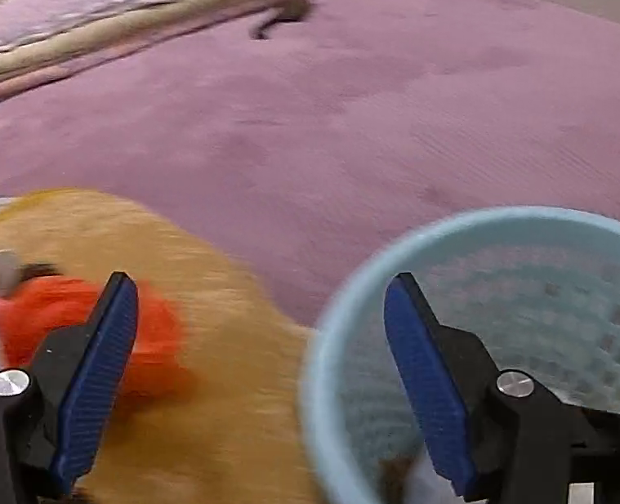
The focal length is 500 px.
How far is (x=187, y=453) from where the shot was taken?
227 mm

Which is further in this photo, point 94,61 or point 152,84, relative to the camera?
point 94,61

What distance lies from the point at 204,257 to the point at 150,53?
1248 mm

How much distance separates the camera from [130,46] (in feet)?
4.538

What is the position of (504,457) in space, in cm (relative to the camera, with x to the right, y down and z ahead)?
(3.0, 3.3, 7.0)

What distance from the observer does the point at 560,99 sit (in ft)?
2.563

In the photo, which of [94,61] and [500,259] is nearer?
[500,259]

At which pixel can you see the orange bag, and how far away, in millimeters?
[42, 312], 228 millimeters

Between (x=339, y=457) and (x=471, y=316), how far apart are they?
0.655 ft

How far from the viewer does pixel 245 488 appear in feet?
0.698

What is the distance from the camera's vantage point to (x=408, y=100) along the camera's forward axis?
2.820ft

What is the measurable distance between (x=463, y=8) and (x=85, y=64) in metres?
1.134

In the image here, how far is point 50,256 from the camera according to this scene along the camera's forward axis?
346 millimetres

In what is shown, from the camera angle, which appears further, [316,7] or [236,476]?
[316,7]

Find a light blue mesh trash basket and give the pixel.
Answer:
(589,334)

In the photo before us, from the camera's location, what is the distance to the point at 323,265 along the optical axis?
58.6 cm

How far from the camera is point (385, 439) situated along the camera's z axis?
36.0 cm

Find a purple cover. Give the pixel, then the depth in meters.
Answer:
[347, 121], 0.839 meters

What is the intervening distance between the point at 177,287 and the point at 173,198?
1.513 ft

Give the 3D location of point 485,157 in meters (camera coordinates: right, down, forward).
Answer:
(0.257, -0.130, 0.694)
